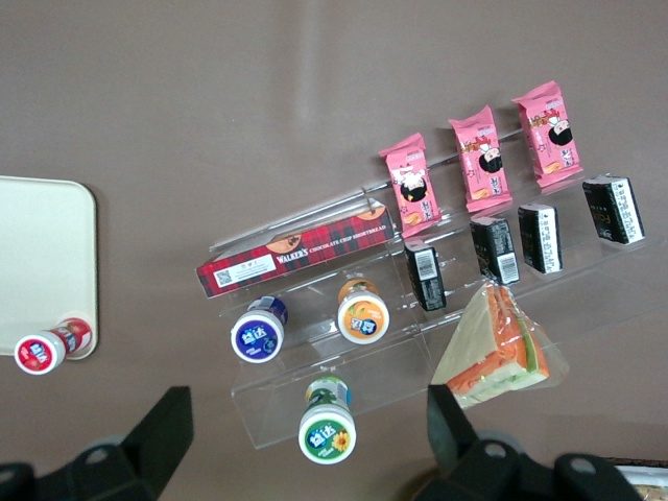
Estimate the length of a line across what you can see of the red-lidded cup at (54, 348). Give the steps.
Physical size ~ 4.6 cm
Endpoints: (47, 330), (60, 362)
Size in pixels = sqrt((60 - 47)**2 + (362 - 330)**2) = 35 px
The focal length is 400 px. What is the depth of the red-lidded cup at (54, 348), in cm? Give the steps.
Depth = focal length * physical size / size in pixels = 400 * 4.6 / 35 = 52.6 cm
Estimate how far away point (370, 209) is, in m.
0.509
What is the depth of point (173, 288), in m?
0.597
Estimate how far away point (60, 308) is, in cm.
59.6
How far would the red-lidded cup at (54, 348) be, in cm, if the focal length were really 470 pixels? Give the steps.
Depth = focal length * physical size / size in pixels = 470 * 4.6 / 35 = 61.8 cm
